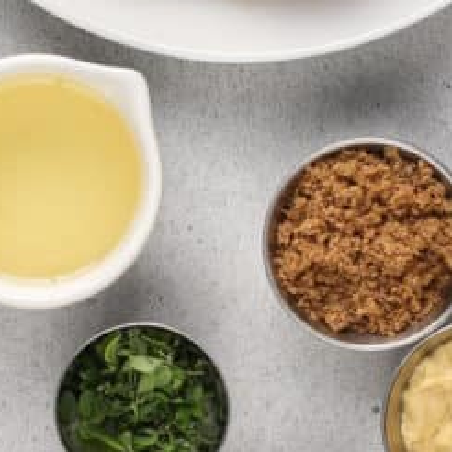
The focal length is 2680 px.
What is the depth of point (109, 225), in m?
0.903
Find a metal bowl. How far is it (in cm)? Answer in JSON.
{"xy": [355, 335], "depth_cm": 90.3}
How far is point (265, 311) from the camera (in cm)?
93.6
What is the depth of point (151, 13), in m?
0.891
